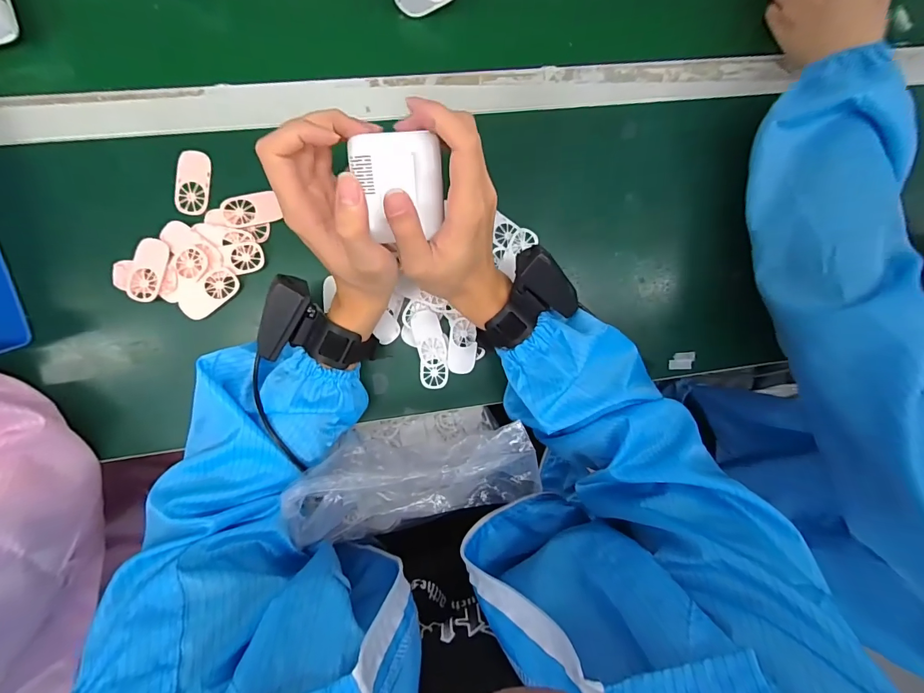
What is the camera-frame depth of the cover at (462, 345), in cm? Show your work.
Edges: (464, 317), (460, 374)
Actual size parallel to the image plane ≈ 5.8 cm
Size in pixels = √((464 - 460)² + (374 - 317)²) = 57 px
Focal length ≈ 410 px
Depth = focal length · actual size / size in pixels = 410 · 5.8 / 57 = 41.7 cm
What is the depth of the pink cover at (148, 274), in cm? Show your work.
Edges: (156, 238), (139, 302)
Actual size parallel to the image plane ≈ 6.1 cm
Size in pixels = √((156 - 139)² + (302 - 238)²) = 66 px
Depth = focal length · actual size / size in pixels = 410 · 6.1 / 66 = 37.9 cm
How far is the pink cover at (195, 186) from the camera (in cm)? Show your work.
Edges: (195, 150), (189, 215)
Actual size parallel to the image plane ≈ 6.2 cm
Size in pixels = √((195 - 189)² + (215 - 150)²) = 65 px
Depth = focal length · actual size / size in pixels = 410 · 6.2 / 65 = 39.1 cm
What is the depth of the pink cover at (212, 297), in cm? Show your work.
Edges: (182, 312), (235, 273)
Actual size parallel to the image plane ≈ 6.1 cm
Size in pixels = √((235 - 182)² + (312 - 273)²) = 66 px
Depth = focal length · actual size / size in pixels = 410 · 6.1 / 66 = 37.9 cm
